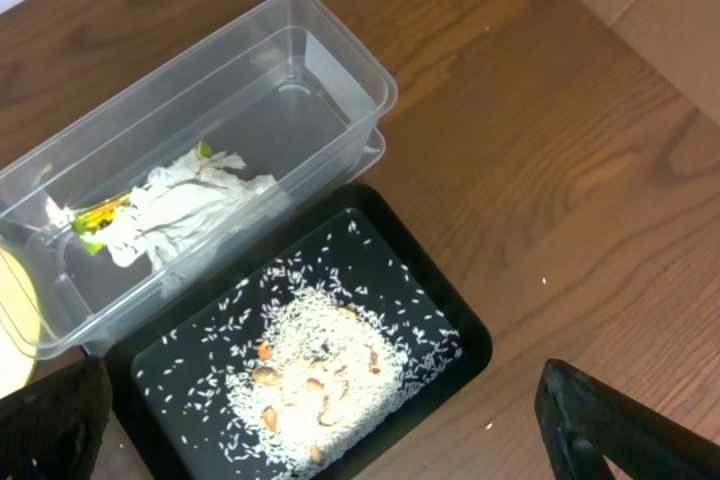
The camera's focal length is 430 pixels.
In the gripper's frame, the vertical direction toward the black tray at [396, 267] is down.
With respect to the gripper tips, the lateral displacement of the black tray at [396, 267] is 7.1 cm to the right.
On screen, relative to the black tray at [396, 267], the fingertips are lower.
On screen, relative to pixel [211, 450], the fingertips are higher.
